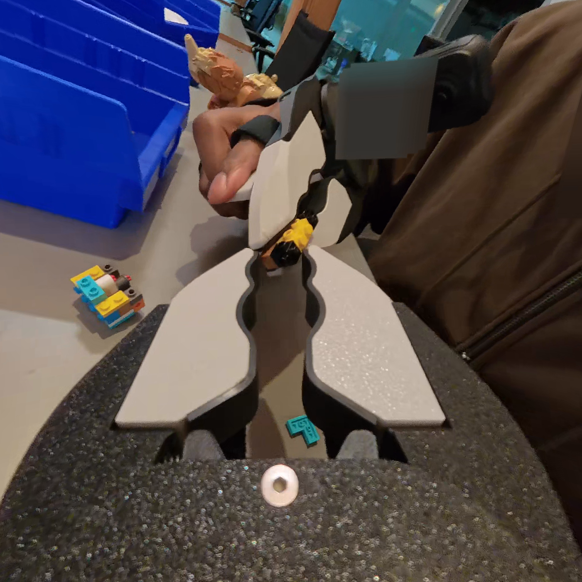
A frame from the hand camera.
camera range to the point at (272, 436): 18.6 cm.
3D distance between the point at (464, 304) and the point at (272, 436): 21.3 cm.
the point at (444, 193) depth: 32.1 cm.
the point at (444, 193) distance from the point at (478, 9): 543.7 cm.
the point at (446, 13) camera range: 278.8 cm.
